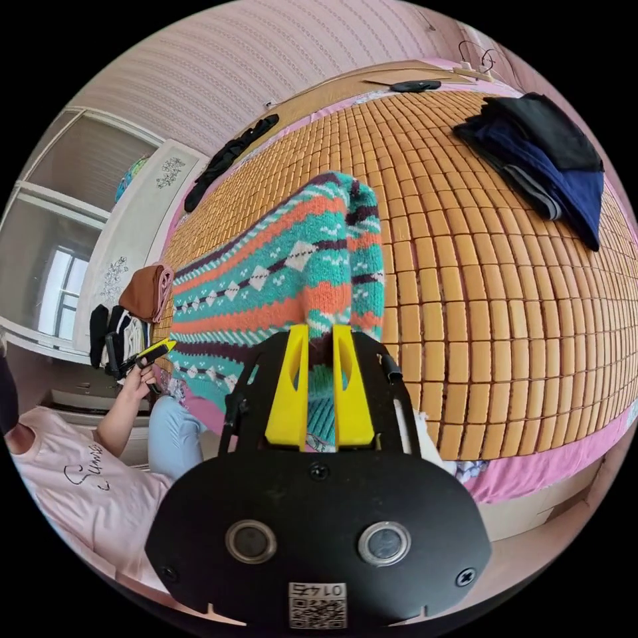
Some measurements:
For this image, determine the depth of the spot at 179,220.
Its depth is about 36.7in.

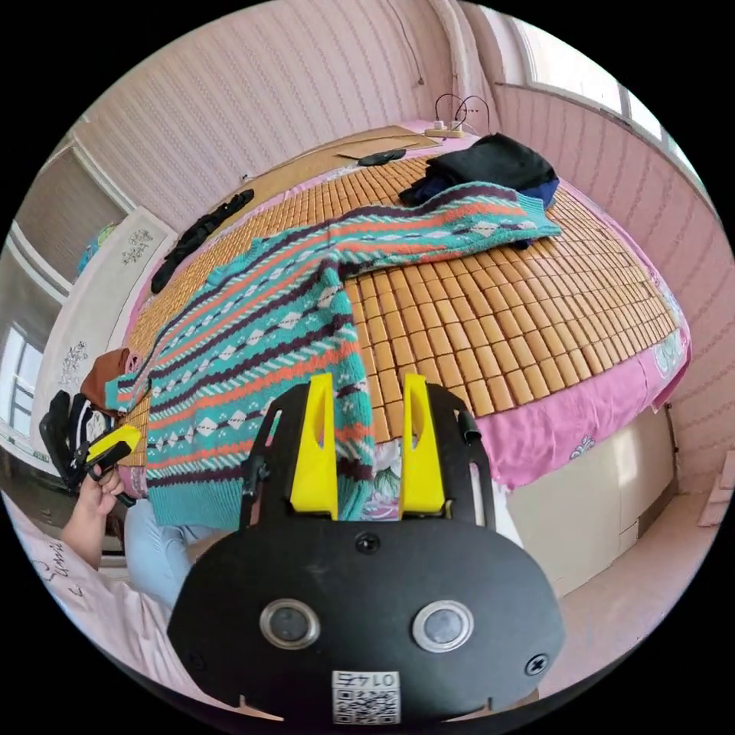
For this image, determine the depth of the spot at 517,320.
Its depth is about 8.9in.

